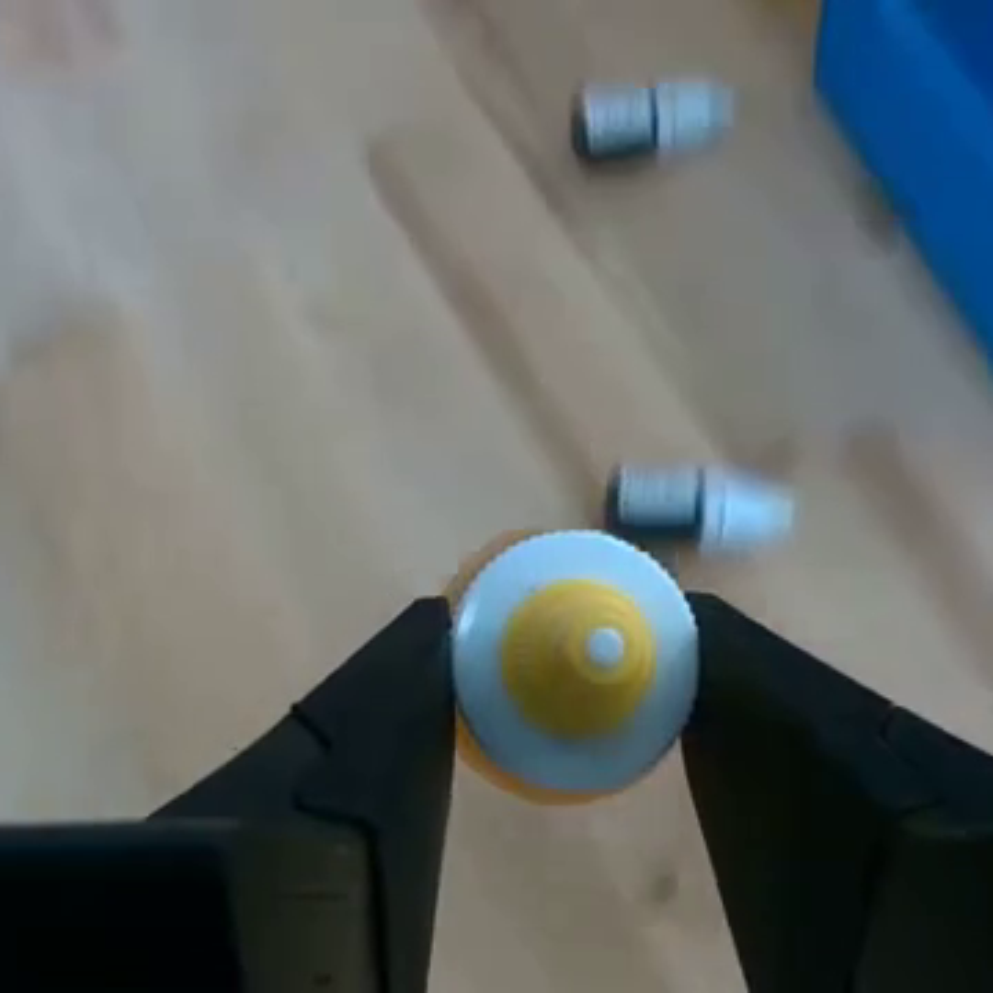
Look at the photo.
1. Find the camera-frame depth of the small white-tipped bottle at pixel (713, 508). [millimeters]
231 mm
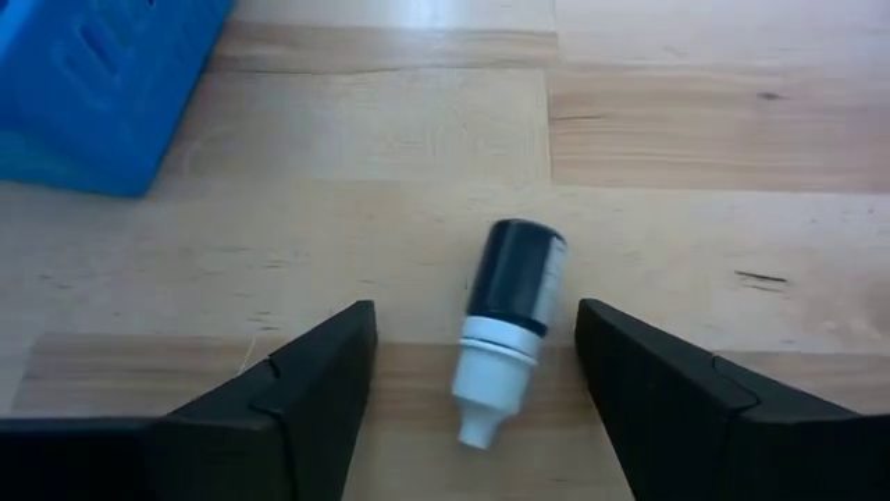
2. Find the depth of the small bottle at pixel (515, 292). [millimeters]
93 mm
